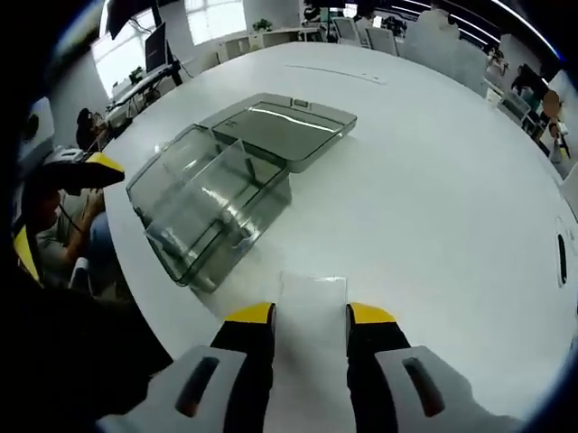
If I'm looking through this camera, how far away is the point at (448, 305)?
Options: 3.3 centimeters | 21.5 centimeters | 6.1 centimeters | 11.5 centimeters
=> 11.5 centimeters
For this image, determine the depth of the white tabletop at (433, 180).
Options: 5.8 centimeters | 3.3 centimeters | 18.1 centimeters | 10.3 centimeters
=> 18.1 centimeters
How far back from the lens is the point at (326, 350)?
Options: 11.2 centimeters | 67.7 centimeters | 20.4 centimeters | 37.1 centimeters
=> 11.2 centimeters
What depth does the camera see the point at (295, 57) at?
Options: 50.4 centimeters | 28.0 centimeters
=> 50.4 centimeters
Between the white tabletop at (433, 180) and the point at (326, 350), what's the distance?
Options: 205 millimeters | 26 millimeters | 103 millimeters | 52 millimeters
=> 205 millimeters
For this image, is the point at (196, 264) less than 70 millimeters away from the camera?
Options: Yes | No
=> No
